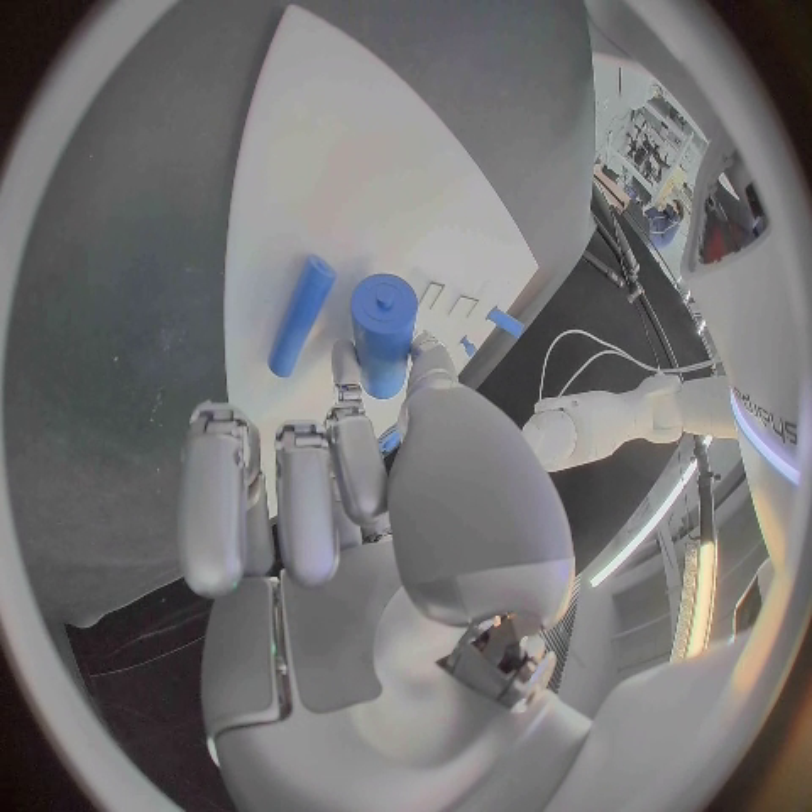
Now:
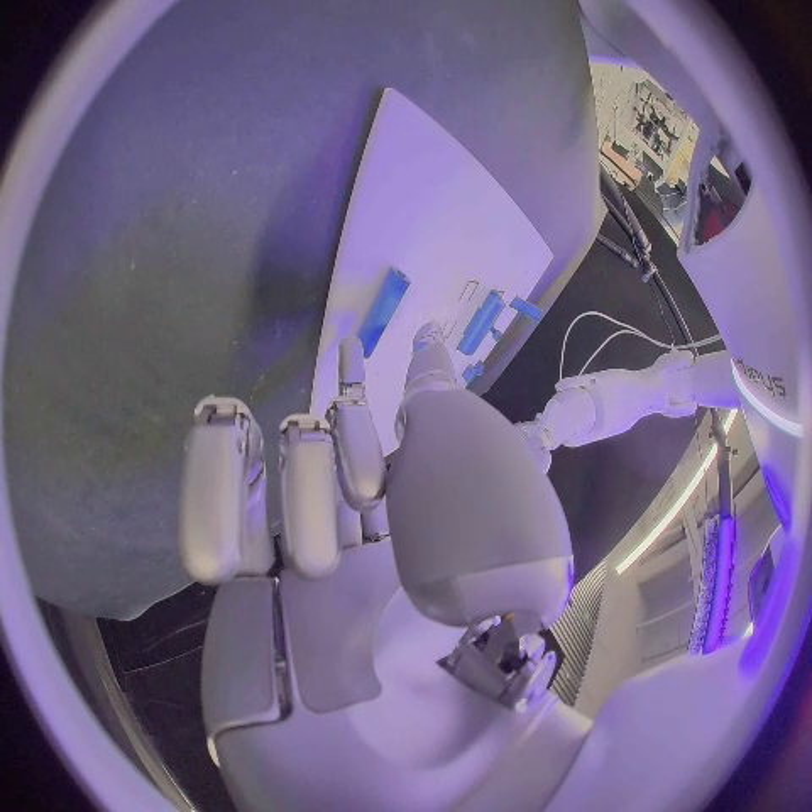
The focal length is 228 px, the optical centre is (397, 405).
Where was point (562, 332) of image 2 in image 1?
[543, 350]
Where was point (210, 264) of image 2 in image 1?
[73, 266]
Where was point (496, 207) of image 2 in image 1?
[470, 191]
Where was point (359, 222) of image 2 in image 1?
[254, 191]
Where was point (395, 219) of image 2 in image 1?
[312, 187]
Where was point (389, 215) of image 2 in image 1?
[303, 182]
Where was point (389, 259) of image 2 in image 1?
[310, 245]
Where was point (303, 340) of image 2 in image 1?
[203, 352]
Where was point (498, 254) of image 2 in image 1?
[472, 254]
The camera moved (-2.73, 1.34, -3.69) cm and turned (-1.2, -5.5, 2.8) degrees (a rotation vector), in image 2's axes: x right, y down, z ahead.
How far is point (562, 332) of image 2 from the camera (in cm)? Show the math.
Same point in image 1: (543, 350)
Lens distortion: too large to triangulate
Depth by eye: about 66.2 cm
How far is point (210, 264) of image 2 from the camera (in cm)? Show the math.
Same point in image 1: (73, 266)
Lens distortion: too large to triangulate
Depth by eye: about 6.4 cm
